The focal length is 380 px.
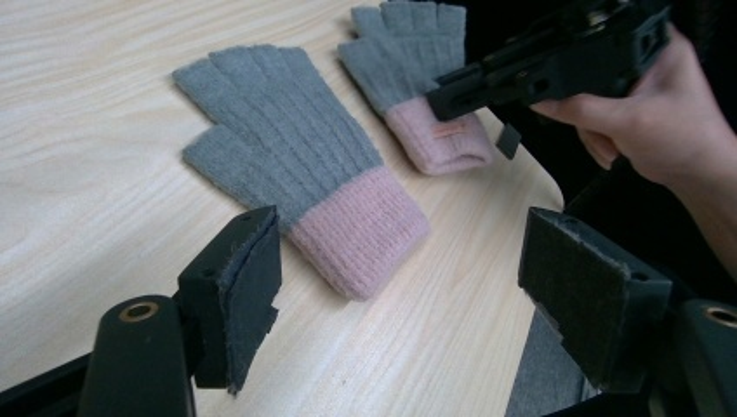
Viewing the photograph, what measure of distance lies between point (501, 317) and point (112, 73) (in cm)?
26.5

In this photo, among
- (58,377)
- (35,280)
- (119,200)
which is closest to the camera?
(58,377)

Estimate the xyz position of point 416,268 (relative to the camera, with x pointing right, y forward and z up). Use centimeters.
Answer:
(2.9, 23.1, -3.7)

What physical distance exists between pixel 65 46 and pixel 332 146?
0.14 m

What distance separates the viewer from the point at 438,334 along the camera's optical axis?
219 mm

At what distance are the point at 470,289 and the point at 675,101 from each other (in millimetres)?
169

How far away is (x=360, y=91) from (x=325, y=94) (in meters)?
0.04

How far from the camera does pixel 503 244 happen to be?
0.943ft

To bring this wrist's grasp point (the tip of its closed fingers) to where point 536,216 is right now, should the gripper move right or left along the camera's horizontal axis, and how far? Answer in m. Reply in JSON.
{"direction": "right", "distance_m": 0.032}

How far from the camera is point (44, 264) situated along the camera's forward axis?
0.457 ft

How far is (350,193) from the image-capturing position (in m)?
0.21

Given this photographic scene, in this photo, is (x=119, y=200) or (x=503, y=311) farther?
(x=503, y=311)

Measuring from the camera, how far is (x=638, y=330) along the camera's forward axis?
68mm

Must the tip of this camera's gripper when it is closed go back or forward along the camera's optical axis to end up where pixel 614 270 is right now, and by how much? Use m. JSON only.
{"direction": "back", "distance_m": 0.045}

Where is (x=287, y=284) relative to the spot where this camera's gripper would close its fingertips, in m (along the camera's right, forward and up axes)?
(-0.049, 0.071, -0.029)

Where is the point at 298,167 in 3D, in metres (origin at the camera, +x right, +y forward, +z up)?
(-0.038, 0.204, 0.022)

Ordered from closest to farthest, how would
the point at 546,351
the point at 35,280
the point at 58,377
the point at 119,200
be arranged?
the point at 58,377
the point at 35,280
the point at 119,200
the point at 546,351

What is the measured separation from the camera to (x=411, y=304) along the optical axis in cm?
21.8

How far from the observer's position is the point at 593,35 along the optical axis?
0.691 ft

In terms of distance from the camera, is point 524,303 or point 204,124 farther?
point 524,303

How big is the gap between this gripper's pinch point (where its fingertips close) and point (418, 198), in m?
0.15

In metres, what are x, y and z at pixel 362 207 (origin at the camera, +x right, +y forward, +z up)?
(-0.003, 0.209, 0.001)

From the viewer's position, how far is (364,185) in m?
0.22

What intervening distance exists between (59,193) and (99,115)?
4.3 centimetres

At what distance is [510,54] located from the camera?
0.26 m

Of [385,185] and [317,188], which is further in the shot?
[385,185]

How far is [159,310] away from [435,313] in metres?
0.18
